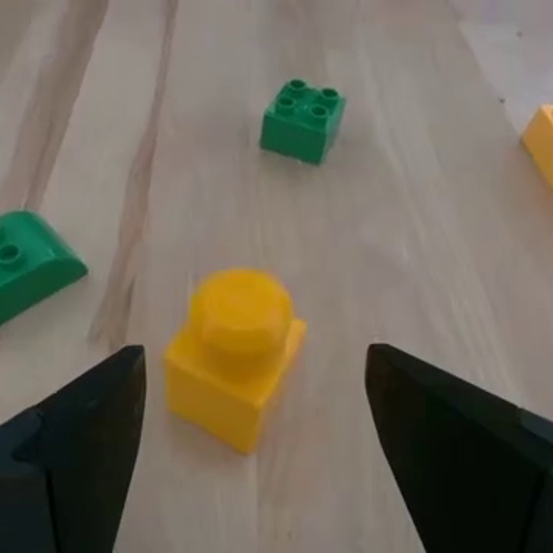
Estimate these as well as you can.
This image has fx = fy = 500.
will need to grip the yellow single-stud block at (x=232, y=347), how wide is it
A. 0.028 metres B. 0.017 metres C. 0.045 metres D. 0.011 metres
A

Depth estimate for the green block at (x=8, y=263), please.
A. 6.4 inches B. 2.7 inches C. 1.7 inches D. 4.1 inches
A

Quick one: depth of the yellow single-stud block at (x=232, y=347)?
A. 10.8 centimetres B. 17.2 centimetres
A

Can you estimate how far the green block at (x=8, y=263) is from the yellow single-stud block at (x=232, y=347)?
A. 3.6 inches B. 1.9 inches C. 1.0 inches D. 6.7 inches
A

